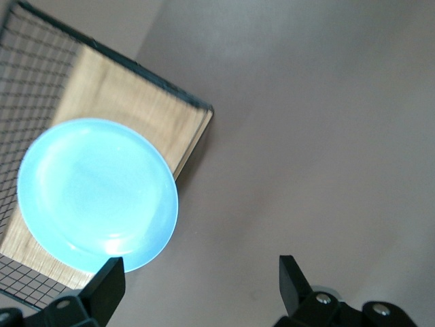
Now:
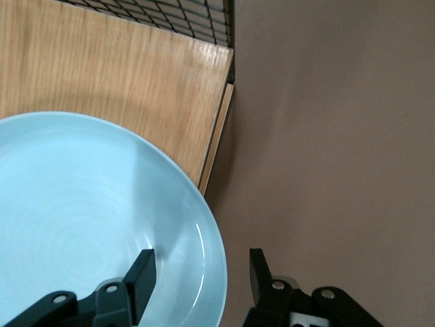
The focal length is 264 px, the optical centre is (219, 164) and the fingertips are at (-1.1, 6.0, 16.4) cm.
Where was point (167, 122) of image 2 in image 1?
[165, 139]
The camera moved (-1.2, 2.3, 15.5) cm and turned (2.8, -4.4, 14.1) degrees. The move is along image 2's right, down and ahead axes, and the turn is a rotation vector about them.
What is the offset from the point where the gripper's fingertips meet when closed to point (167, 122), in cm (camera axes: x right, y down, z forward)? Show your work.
Same point in image 1: (165, 139)
Lens distortion: small
Without the rotation = (165, 139) rotated by (-2.8, 4.4, -14.1) degrees = (183, 163)
Parallax in y = 163 - 122 = 41 px
Pixels from centre = 163 - 164 = -1 px
Depth = (focal length * move down - pixels from centre * move ahead) / parallax = (264 * 2.3 - (-1) * 15.5) / 41 = (607.2 - (-15.5)) / 41 = 622.7 / 41 = 15.2 cm
Right of the camera = (x - centre x) * depth / focal length = (167 - 219) * 15.2 / 264 = -3.0 cm
Down from the camera = (y - centre y) * depth / focal length = (122 - 164) * 15.2 / 264 = -2.4 cm
Offset = (right, down, depth) - fingertips = (-3.0, -2.4, 15.2) - (-1.1, 6.0, 16.4) = (-1.9, -8.4, -1.2) cm
Would the fingertips close on that exact spot? no
